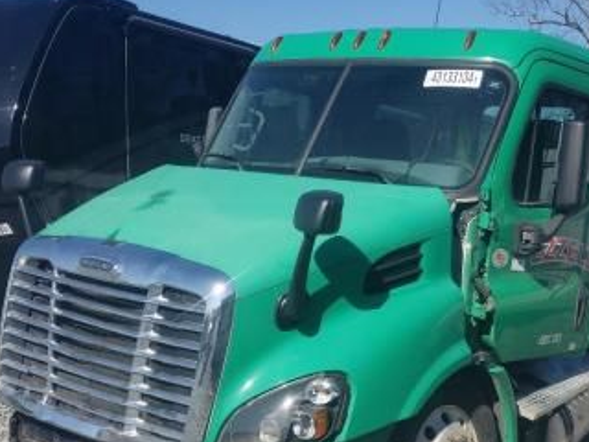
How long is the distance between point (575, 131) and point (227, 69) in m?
5.94

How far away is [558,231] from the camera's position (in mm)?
4950

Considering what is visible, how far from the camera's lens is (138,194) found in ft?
15.5

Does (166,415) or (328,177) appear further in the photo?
(328,177)

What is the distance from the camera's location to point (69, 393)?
4028mm

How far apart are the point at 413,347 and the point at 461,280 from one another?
1.95ft

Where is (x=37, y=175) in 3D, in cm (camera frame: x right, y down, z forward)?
(-139, -24, 508)

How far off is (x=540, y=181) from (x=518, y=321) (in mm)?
770

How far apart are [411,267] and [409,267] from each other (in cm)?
1

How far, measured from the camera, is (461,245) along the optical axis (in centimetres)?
432

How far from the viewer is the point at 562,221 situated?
16.3ft

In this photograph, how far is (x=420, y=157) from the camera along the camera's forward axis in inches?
181

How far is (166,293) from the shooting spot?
12.1 feet

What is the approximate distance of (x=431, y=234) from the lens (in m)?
4.16

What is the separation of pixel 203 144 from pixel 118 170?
3.10 m

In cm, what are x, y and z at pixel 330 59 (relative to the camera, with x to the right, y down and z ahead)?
(21, -93, 520)

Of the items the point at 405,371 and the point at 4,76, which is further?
the point at 4,76

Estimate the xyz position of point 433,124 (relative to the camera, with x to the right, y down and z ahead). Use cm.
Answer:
(73, -51, 464)

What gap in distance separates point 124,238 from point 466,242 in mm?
1611

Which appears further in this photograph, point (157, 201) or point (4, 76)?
point (4, 76)

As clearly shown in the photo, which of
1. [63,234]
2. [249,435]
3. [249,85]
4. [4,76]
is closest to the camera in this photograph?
[249,435]

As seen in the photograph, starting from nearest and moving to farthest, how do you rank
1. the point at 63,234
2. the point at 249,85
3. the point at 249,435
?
1. the point at 249,435
2. the point at 63,234
3. the point at 249,85

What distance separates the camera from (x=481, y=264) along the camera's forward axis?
4.36 meters
